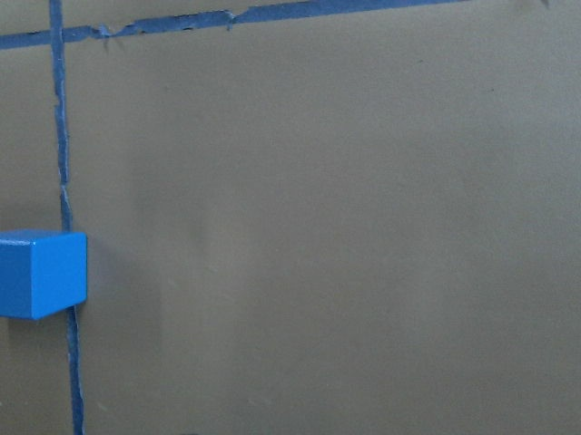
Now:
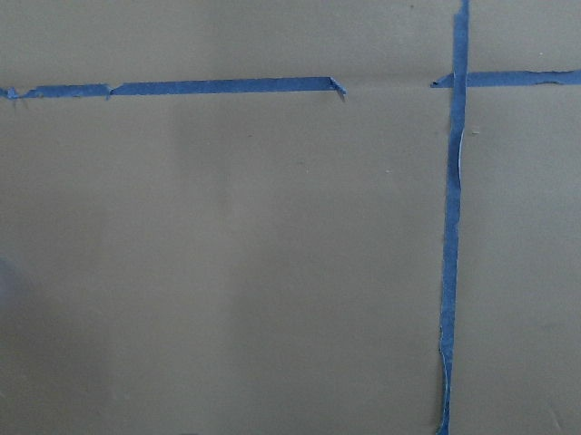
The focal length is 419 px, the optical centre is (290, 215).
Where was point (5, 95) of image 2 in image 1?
[95, 35]
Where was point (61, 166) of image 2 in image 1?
[171, 118]
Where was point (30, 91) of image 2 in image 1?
[126, 26]
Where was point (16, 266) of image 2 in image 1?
[116, 248]
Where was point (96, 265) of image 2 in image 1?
[222, 238]
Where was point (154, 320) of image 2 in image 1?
[301, 302]
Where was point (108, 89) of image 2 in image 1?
[230, 16]
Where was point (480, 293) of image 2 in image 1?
out of view
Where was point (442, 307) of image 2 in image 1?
out of view
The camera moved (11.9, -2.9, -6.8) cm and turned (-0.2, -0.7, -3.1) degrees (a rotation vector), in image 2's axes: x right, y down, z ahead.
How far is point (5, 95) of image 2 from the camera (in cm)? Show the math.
Same point in image 1: (95, 35)
Lens distortion: small
Corrected for the turn = (95, 35) rotated by (0.2, 0.7, 3.1) degrees = (111, 24)
Disparity in x = 111 - 5 = 106 px
Pixels from centre = 111 - 290 = -179 px
Depth = (focal length * move right - pixels from centre * move ahead) / disparity = (419 * 11.9 - (-179) * (-6.8)) / 106 = (4986.1 - 1217.2) / 106 = 3768.9 / 106 = 35.6 cm
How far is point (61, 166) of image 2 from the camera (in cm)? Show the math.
Same point in image 1: (171, 118)
Lens distortion: small
Corrected for the turn = (171, 118) rotated by (0.2, 0.7, 3.1) degrees = (182, 111)
Disparity in x = 182 - 61 = 121 px
Pixels from centre = 182 - 290 = -108 px
Depth = (focal length * move right - pixels from centre * move ahead) / disparity = (419 * 11.9 - (-108) * (-6.8)) / 121 = (4986.1 - 734.4) / 121 = 4251.7 / 121 = 35.1 cm
